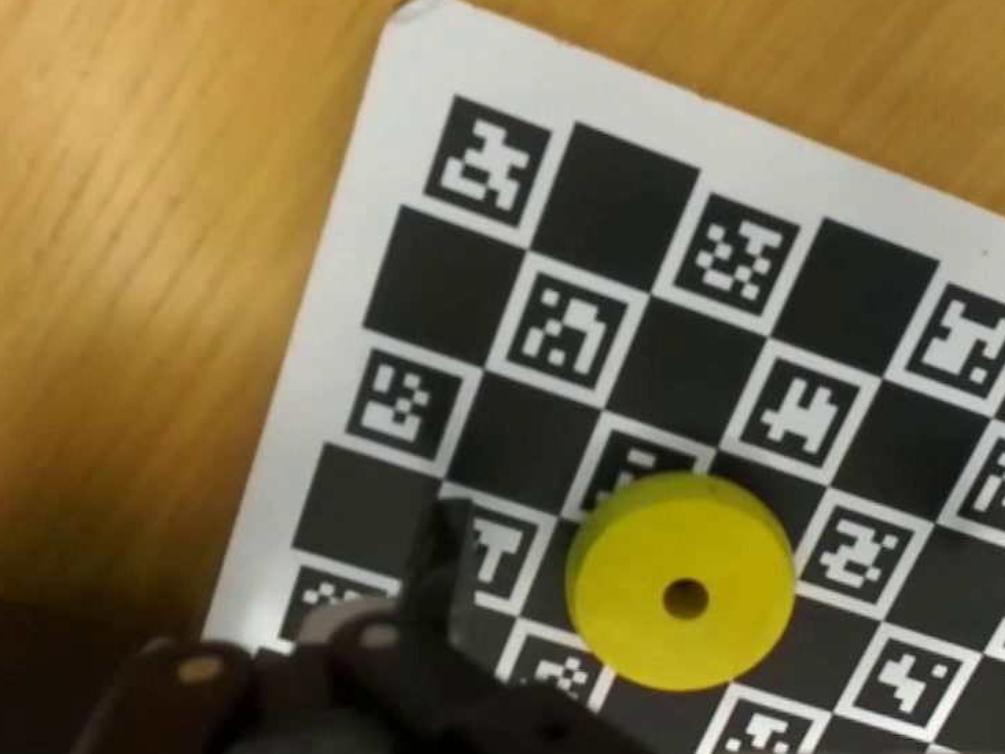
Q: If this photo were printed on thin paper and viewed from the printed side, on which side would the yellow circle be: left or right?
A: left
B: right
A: B
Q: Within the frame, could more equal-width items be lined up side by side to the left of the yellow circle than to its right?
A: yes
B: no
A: A
